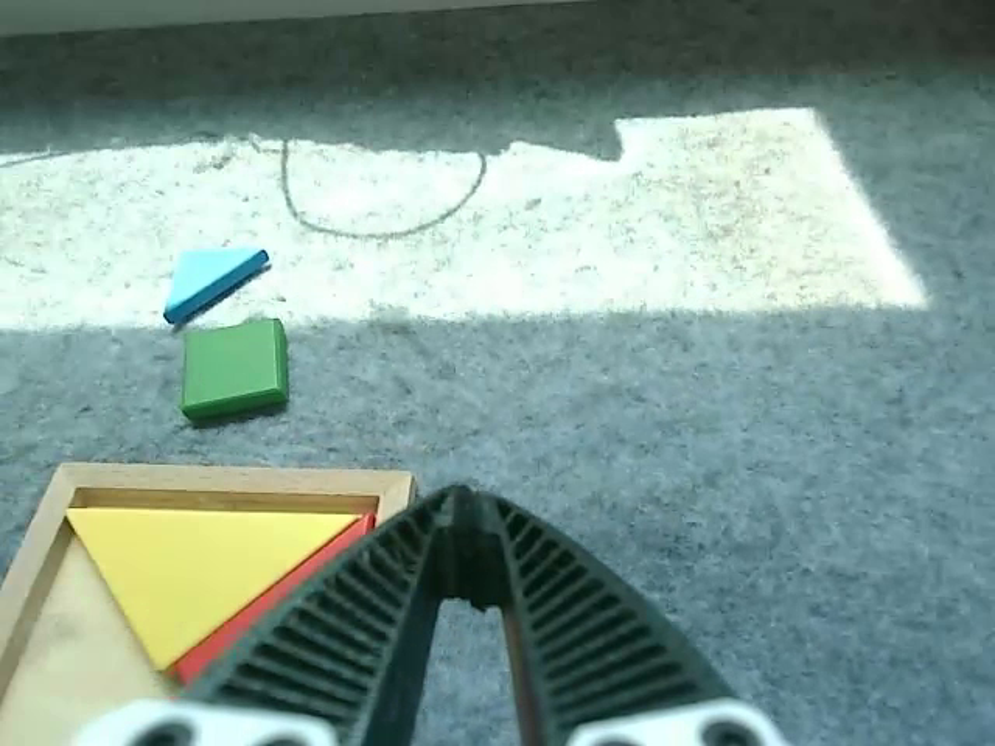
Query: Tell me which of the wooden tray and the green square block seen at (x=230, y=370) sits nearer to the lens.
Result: Should be the wooden tray.
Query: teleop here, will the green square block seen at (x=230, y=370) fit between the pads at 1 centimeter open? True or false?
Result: False.
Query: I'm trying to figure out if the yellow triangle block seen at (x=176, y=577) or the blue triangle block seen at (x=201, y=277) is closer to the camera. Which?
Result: The yellow triangle block is in front.
